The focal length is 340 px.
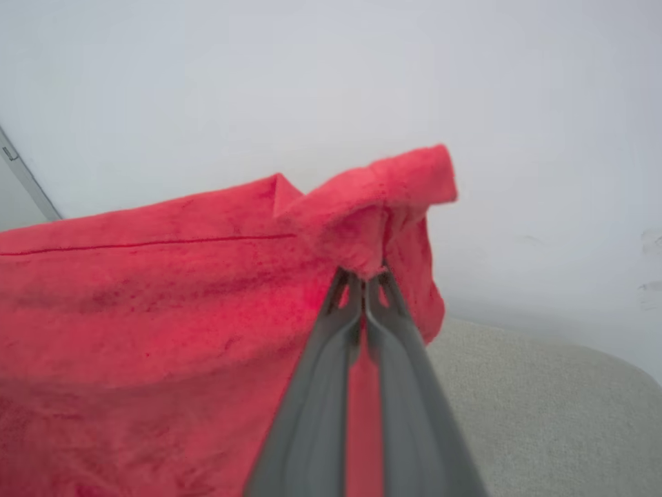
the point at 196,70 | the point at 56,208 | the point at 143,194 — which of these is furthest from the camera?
the point at 56,208

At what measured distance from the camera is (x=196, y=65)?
0.533 meters

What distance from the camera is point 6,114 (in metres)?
0.781

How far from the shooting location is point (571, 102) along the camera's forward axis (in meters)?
0.377

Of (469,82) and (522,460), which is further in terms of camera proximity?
(469,82)

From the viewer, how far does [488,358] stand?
0.436 m

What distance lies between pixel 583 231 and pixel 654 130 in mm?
159

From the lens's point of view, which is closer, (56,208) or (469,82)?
(469,82)

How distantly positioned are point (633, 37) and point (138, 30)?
0.661 meters

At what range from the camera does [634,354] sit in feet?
1.857

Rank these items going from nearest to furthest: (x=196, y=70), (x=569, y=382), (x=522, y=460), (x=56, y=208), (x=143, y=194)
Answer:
(x=522, y=460) → (x=569, y=382) → (x=196, y=70) → (x=143, y=194) → (x=56, y=208)

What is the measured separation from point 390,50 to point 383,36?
19 mm

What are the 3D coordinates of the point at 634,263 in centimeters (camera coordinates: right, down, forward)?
(45.8, 2.3, 46.6)

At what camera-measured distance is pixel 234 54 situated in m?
0.498

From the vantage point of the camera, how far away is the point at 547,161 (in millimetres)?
428

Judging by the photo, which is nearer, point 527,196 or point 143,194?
point 527,196

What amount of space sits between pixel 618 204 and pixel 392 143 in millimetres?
324

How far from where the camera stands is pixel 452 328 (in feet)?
1.577

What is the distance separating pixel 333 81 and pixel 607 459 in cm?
55.8

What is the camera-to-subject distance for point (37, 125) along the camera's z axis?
767 mm

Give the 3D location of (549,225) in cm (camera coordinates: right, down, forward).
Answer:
(32.8, -3.5, 48.1)

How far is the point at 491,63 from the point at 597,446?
45.1 cm

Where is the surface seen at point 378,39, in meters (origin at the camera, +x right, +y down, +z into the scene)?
(0.060, -0.262, 0.415)
